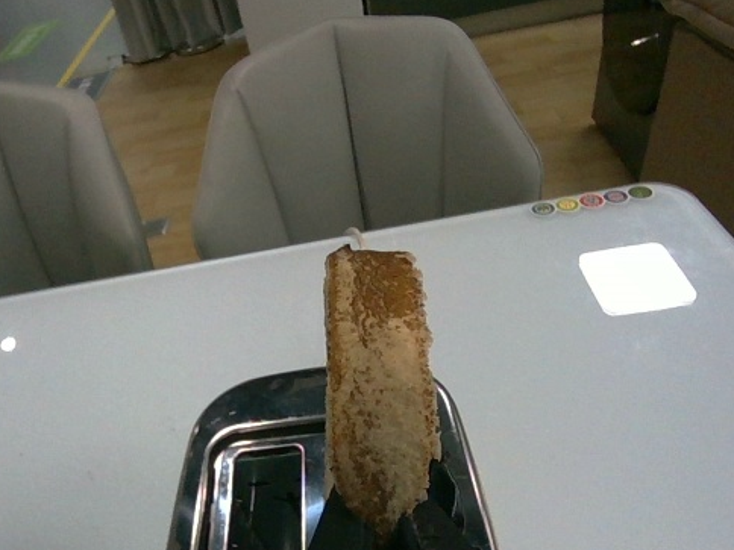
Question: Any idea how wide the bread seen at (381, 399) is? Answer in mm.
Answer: Maybe 16 mm.

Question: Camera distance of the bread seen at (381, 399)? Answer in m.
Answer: Around 0.088 m.

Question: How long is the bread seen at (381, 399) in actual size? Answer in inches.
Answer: Roughly 1.8 in.

